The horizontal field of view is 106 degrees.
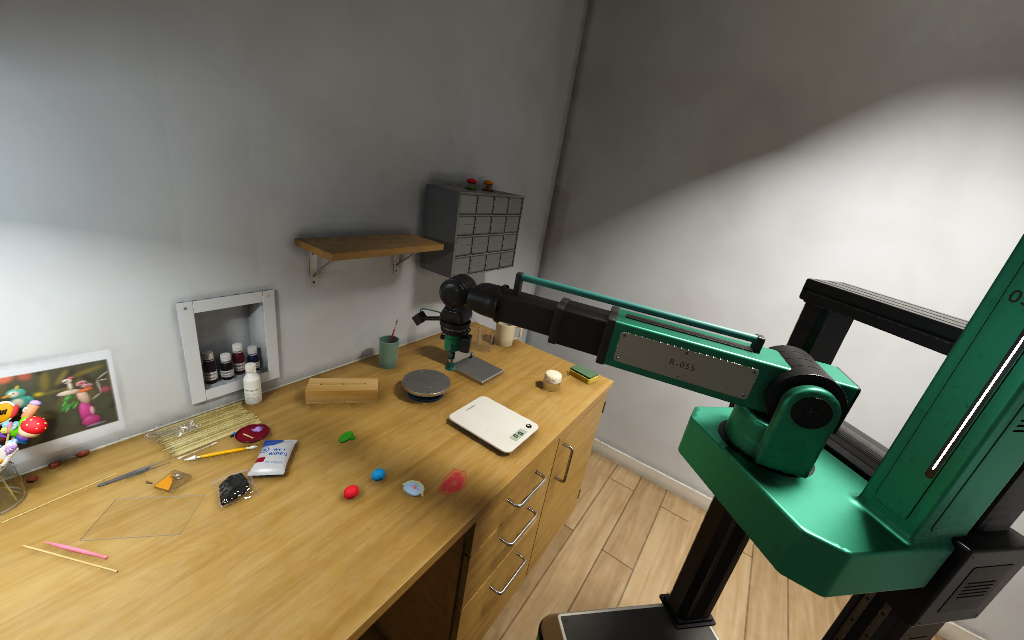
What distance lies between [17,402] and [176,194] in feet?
1.577

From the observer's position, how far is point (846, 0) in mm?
1333

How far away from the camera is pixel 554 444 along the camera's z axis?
3.891ft

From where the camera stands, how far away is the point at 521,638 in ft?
4.300

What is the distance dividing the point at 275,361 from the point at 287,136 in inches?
23.72

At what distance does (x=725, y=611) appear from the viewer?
4.952 feet

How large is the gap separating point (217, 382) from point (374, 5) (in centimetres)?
107.2

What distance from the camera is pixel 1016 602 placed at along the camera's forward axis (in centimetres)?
141.7

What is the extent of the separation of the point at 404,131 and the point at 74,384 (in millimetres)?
1002

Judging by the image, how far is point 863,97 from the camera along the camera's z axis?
136.0 cm

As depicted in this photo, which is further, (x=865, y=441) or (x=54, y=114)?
(x=865, y=441)

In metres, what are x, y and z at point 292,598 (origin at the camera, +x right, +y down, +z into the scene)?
(-0.359, 0.455, 0.635)

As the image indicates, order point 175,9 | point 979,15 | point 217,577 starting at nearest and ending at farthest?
point 217,577, point 175,9, point 979,15

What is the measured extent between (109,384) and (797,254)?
2168mm

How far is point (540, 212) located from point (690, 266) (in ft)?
2.591

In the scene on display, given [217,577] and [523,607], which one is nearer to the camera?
[217,577]

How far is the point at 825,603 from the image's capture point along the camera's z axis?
5.277ft

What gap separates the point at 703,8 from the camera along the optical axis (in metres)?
1.558

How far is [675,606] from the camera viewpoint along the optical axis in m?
1.197

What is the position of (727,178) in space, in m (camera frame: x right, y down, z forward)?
(0.907, -0.596, 1.635)

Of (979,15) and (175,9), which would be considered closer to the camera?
(175,9)

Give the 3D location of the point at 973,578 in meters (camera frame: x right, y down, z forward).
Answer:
(0.692, 0.388, 0.583)

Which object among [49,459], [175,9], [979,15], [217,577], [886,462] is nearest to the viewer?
[886,462]
